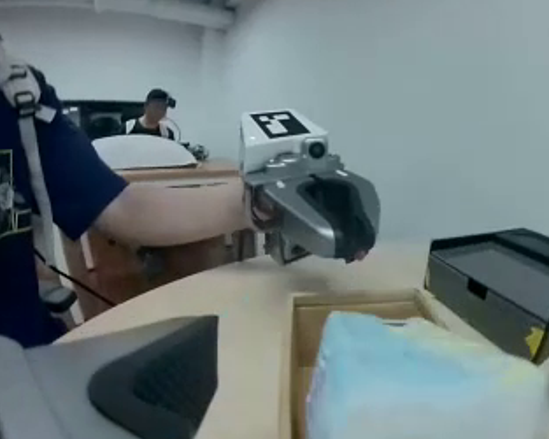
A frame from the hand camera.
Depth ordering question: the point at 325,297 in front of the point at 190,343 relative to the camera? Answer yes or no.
No.
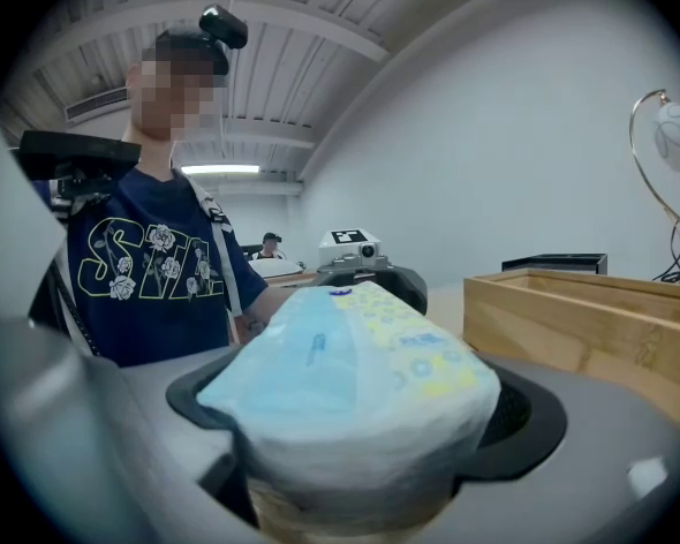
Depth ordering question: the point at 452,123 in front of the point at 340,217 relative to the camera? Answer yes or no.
Yes.
